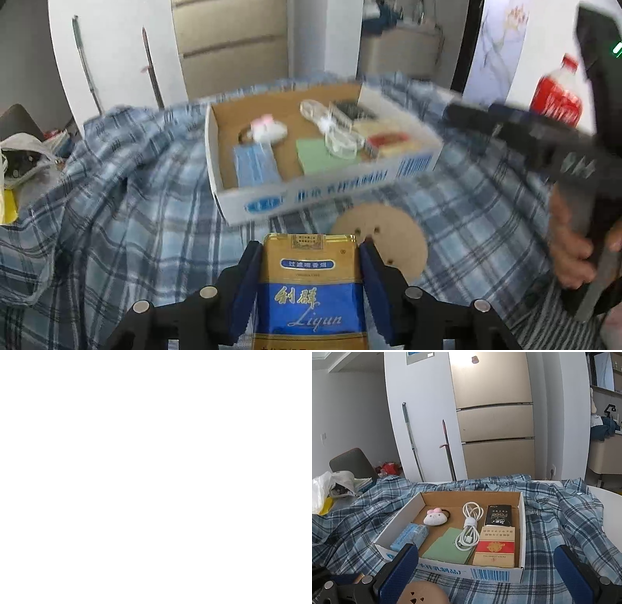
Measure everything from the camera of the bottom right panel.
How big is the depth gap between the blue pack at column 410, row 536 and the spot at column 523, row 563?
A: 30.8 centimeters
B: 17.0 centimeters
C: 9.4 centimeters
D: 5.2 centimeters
C
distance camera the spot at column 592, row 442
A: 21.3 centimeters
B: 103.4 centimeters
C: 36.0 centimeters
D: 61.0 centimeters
B
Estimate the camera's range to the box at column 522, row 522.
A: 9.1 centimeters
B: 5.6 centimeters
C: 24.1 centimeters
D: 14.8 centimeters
C
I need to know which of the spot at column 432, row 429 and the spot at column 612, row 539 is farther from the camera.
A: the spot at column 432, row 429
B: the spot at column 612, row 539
A
